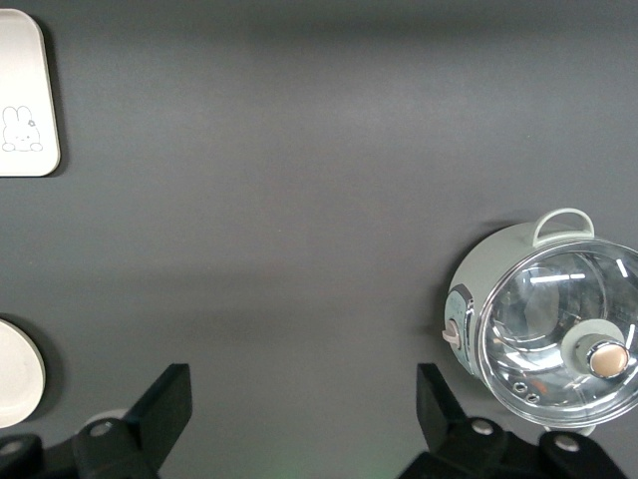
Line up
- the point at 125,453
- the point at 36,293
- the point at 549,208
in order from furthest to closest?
the point at 36,293 → the point at 549,208 → the point at 125,453

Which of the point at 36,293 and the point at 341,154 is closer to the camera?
the point at 341,154

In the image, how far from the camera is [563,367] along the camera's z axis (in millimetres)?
483

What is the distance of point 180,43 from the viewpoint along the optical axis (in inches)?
20.79

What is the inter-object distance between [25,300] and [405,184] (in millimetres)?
623

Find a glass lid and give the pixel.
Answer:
[568,344]

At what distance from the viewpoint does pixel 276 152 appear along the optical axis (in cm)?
55.5

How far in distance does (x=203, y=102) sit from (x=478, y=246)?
441 millimetres

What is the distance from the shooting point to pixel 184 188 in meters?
0.568

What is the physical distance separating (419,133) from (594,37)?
0.261 metres

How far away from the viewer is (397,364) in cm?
61.9

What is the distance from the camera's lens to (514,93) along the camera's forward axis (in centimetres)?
53.1

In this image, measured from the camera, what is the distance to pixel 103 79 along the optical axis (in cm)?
54.0

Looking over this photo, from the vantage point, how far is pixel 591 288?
0.525 m

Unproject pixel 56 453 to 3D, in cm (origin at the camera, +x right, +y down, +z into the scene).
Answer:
(-7.3, 5.8, 10.5)

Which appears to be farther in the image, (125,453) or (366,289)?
(366,289)

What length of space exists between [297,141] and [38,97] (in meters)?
0.373

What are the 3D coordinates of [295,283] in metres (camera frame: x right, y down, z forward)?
(-0.040, 0.066, 0.594)
